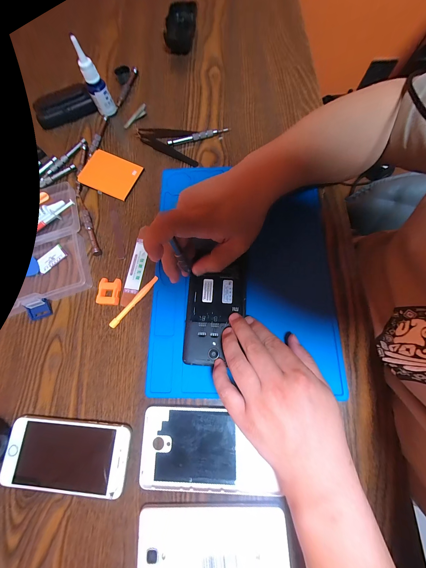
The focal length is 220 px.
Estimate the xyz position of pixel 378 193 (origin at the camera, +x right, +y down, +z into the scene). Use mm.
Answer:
(427, -234, 559)

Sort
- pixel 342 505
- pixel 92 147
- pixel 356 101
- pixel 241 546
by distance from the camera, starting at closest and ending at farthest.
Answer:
pixel 342 505 → pixel 241 546 → pixel 356 101 → pixel 92 147

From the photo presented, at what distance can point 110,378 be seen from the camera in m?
0.26

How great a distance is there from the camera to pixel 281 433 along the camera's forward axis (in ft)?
0.62

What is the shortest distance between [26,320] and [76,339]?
2.98 inches

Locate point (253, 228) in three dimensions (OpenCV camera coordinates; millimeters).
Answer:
(42, -58, 224)

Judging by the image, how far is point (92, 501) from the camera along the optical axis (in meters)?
0.23

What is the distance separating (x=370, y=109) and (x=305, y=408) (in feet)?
1.14

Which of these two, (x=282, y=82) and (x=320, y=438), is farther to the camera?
(x=282, y=82)

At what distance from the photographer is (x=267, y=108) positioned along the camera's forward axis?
367 millimetres

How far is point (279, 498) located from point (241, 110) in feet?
1.74

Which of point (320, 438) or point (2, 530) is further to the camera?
point (2, 530)

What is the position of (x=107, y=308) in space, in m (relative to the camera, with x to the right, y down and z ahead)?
(-0.139, 0.032, 0.285)

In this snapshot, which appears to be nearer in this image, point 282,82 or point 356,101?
point 356,101

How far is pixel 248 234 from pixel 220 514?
280 millimetres

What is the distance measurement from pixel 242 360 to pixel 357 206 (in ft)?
1.96

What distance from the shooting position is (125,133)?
1.210 feet

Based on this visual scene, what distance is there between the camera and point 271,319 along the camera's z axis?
0.27 meters

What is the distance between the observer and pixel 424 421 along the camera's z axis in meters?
0.18

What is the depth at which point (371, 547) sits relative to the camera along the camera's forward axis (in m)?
0.16

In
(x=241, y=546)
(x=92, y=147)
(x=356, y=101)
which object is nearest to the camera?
(x=241, y=546)

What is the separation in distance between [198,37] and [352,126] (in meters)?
0.40

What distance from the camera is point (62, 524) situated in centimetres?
22.5
